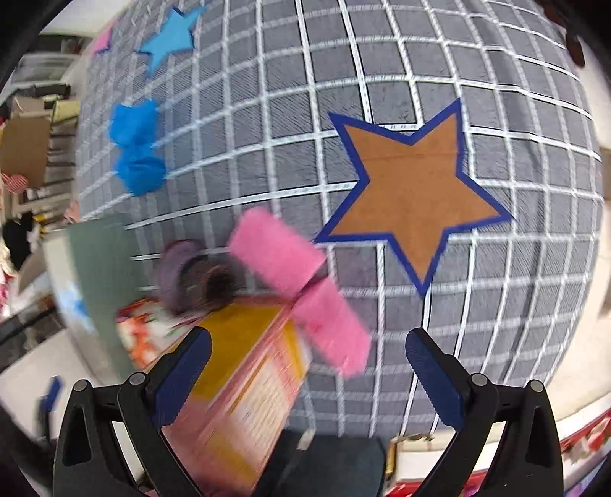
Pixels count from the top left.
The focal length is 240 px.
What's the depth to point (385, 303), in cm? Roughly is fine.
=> 16 cm from the camera.
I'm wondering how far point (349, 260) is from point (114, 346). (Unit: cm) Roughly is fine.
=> Approximately 30 cm.
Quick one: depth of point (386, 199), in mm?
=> That's 137 mm.
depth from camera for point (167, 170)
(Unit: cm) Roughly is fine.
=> The camera is 17 cm from point (167, 170).
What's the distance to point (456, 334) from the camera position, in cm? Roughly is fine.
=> Looks like 15 cm.
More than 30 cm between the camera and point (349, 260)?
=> no
